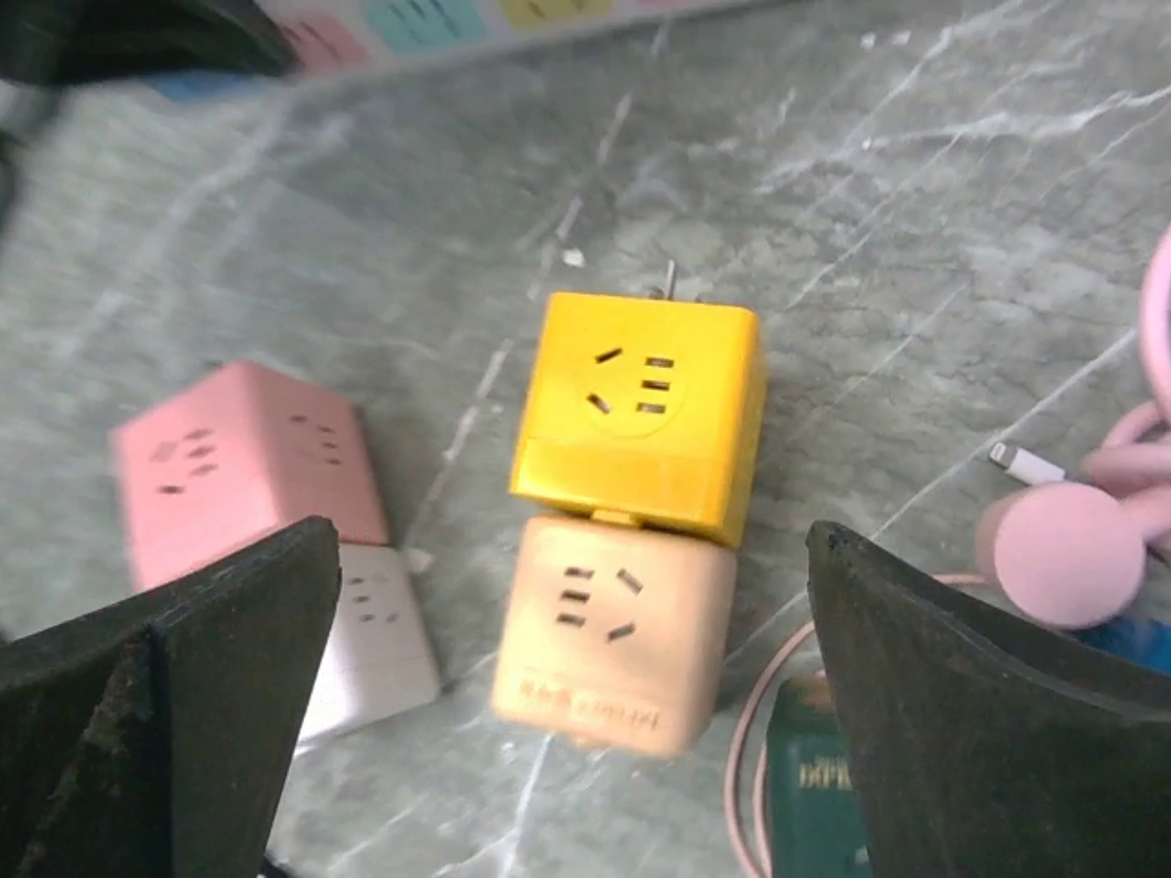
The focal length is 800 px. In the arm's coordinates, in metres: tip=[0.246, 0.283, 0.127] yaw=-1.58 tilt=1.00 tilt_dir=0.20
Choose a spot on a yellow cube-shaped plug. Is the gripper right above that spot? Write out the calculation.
Yellow cube-shaped plug: pixel (635, 449)
Spot straight below the gripper: (656, 529)
Offset right in the picture ≈ -0.003 m
Offset up in the picture ≈ 0.021 m
Picture right, in the arm's axes = (cos(yaw), sin(yaw)) = (cos(-1.58), sin(-1.58)) = (-0.009, -1.000)
Picture up, in the arm's axes = (-sin(yaw), cos(yaw)) = (1.000, -0.009)
Move = offset right × picture right + offset up × picture up = -0.003 × (-0.009, -1.000) + 0.021 × (1.000, -0.009) = (0.021, 0.003) m
New position = tip + move = (0.246, 0.283) + (0.021, 0.003) = (0.267, 0.286) m
Distance to move = √(0.021² + 0.003²) = 0.021 m
Lined up (within 0.02 m)? 0.021 ≥ 0.02, so no
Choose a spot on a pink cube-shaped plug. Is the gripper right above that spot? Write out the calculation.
Pink cube-shaped plug: pixel (244, 458)
Spot straight below the gripper: (656, 529)
Offset right in the picture ≈ -0.128 m
Offset up in the picture ≈ 0.021 m
Picture right, in the arm's axes = (cos(yaw), sin(yaw)) = (cos(-1.58), sin(-1.58)) = (-0.009, -1.000)
Picture up, in the arm's axes = (-sin(yaw), cos(yaw)) = (1.000, -0.009)
Move = offset right × picture right + offset up × picture up = -0.128 × (-0.009, -1.000) + 0.021 × (1.000, -0.009) = (0.022, 0.128) m
New position = tip + move = (0.246, 0.283) + (0.022, 0.128) = (0.268, 0.411) m
Distance to move = √(0.022² + 0.128²) = 0.130 m
Lined up (within 0.02 m)? 0.130 ≥ 0.02, so no
